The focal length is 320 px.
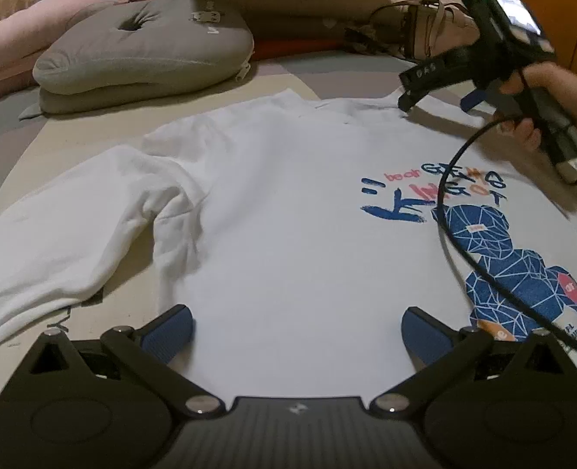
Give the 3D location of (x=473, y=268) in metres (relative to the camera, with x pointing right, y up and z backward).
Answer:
(0.109, -0.020, -0.168)

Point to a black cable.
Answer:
[474,261]

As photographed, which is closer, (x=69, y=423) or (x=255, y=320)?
(x=69, y=423)

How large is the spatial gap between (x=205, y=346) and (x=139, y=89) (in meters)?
0.317

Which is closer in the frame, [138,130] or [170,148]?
[170,148]

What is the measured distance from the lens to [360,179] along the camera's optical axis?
227 mm

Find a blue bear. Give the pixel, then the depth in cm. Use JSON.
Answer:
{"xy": [513, 266], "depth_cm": 16.9}

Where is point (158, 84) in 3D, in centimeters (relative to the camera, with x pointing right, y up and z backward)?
(-15.0, 17.2, -32.1)

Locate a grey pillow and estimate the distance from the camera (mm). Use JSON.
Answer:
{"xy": [141, 53], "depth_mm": 295}

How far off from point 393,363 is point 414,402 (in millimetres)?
76

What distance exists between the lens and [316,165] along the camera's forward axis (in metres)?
0.237

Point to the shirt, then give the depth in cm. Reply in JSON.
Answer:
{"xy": [293, 218], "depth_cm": 19.4}

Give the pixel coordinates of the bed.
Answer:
[2,144]

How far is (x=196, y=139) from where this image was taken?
25.1 cm

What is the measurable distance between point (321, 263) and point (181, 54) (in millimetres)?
296

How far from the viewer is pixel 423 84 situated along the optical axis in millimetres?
263

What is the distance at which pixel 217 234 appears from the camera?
18.3 cm

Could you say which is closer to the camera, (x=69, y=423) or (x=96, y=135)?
(x=69, y=423)

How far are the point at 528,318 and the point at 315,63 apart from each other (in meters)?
0.459

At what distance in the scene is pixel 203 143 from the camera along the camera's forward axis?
0.811 ft

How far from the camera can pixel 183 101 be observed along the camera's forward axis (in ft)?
1.091

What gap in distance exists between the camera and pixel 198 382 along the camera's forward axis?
121mm
